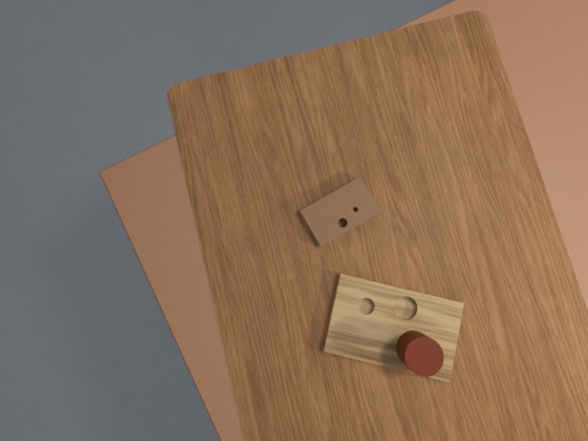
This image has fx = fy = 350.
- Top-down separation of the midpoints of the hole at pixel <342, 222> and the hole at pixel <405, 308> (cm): 10.9
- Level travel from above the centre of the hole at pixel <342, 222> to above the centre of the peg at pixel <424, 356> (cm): 14.7
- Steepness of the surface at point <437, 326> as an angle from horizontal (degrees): 0
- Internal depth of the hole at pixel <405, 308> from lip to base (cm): 0.5
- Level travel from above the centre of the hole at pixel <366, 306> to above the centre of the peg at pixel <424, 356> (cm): 6.4
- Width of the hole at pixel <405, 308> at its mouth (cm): 2.4
